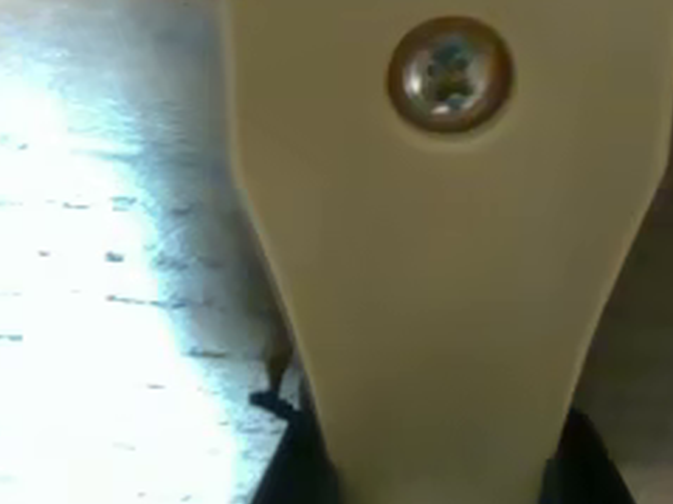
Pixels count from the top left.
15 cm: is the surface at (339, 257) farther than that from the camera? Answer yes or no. No.
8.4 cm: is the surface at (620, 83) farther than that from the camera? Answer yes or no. No.
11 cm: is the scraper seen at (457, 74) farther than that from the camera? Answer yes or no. No.
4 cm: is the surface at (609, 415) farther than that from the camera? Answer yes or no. Yes.
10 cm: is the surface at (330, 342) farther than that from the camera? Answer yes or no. No.
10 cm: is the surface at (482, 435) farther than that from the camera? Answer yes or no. No.
